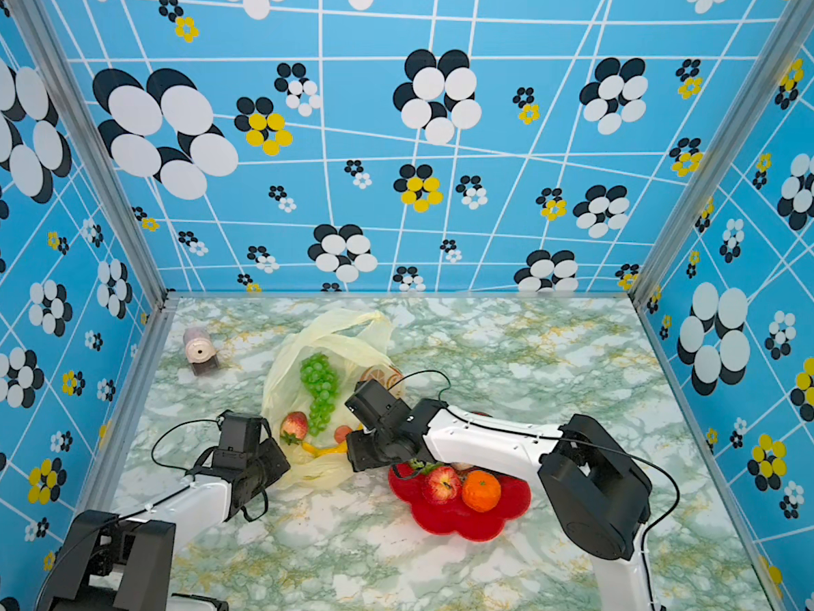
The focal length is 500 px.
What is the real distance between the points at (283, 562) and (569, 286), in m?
0.914
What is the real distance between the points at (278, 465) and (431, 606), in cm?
33.0
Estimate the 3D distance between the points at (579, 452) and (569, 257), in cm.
73.6
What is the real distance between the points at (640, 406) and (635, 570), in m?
0.548
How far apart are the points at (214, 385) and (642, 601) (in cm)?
82.8
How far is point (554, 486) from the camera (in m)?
0.509
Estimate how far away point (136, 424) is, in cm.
101.3
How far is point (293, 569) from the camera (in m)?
0.832
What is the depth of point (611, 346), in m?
1.128
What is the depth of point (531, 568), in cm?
83.2
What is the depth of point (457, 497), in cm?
85.5
